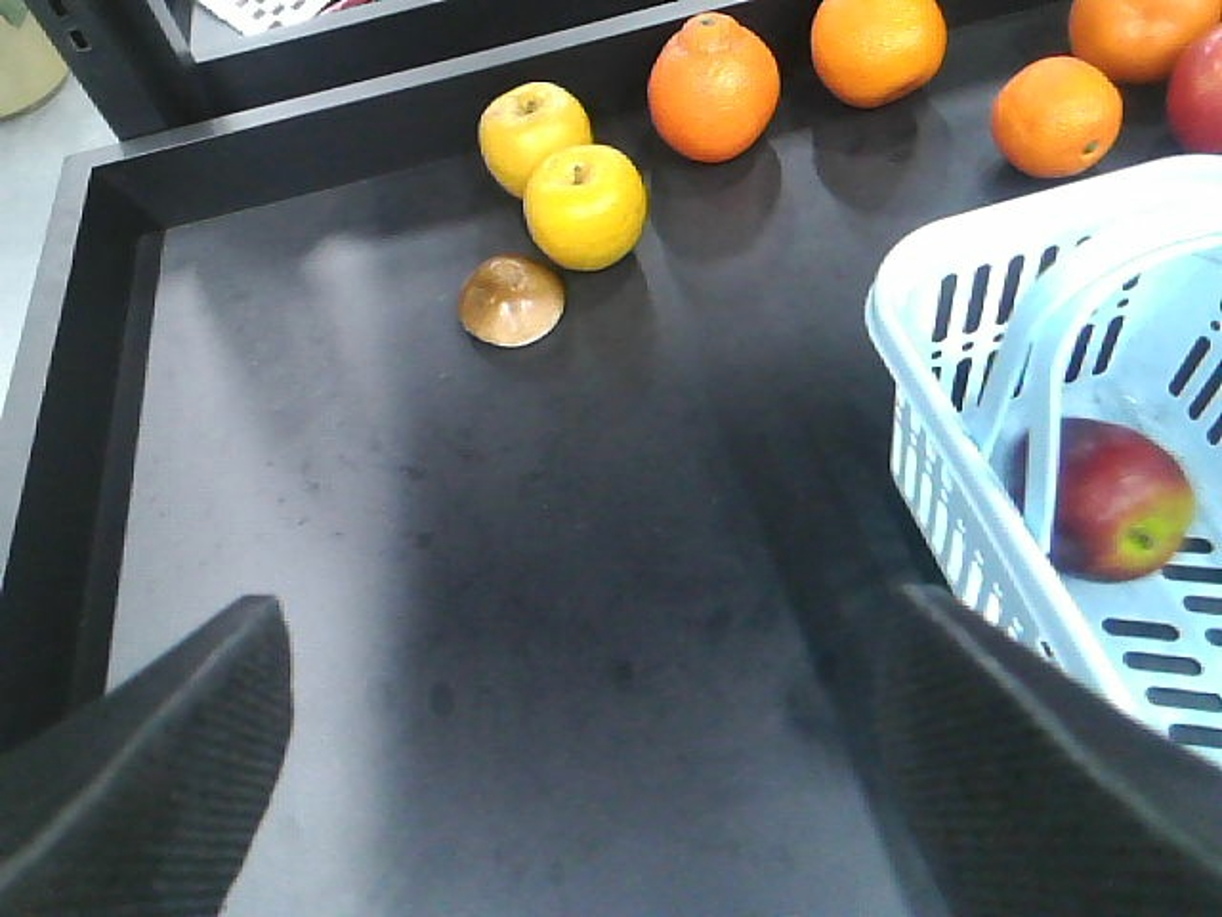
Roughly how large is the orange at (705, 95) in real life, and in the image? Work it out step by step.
Physical size ≈ 9.0 cm
Opposite edges: (663, 138), (760, 41)
Apparent size = √((760 − 663)² + (138 − 41)²) = 137 px
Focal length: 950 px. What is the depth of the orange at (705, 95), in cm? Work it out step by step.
Distance from the camera = focal length × physical size / apparent size = 950 × 9.0 / 137 = 62.4 cm
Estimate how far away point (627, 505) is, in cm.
53.4
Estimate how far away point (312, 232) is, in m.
0.717
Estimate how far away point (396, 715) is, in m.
0.479
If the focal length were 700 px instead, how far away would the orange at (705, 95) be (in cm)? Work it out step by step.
Distance from the camera = focal length × physical size / apparent size = 700 × 9.0 / 137 = 46.0 cm
